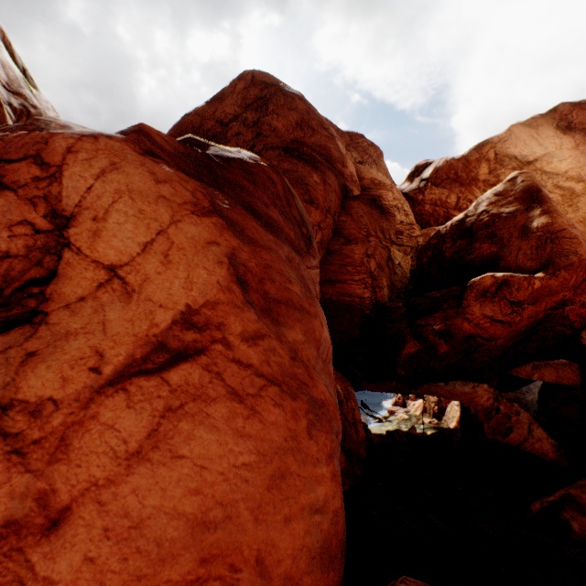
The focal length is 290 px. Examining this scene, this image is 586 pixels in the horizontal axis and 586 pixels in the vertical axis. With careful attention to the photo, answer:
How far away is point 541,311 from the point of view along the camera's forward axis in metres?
16.1

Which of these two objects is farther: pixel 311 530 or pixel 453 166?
pixel 453 166

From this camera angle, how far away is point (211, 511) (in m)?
5.65

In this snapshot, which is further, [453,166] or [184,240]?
[453,166]

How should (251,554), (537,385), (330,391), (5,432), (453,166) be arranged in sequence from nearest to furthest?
1. (5,432)
2. (251,554)
3. (330,391)
4. (453,166)
5. (537,385)

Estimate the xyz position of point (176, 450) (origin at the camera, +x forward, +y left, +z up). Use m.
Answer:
(5.66, 2.26, -3.03)

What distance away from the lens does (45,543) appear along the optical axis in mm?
4406

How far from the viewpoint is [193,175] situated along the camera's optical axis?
10273 mm

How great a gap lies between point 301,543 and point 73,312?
7.14 meters

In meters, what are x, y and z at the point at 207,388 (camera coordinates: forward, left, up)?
(6.53, 1.91, -2.13)

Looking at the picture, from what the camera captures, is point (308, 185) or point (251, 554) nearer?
point (251, 554)

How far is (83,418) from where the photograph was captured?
17.1ft

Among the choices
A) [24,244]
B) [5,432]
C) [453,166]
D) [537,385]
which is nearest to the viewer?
[5,432]

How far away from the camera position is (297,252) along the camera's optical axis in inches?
486

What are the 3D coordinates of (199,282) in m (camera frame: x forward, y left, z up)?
(7.35, 2.35, 0.26)

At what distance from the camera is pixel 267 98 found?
2548 centimetres

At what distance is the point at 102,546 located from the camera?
4.69 metres

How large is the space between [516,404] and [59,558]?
24518mm

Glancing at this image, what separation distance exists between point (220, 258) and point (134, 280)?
7.07ft

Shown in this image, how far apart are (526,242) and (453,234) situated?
4.57 m

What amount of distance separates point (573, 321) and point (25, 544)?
24816 millimetres

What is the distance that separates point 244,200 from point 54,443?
897 centimetres

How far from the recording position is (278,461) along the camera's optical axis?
6727mm
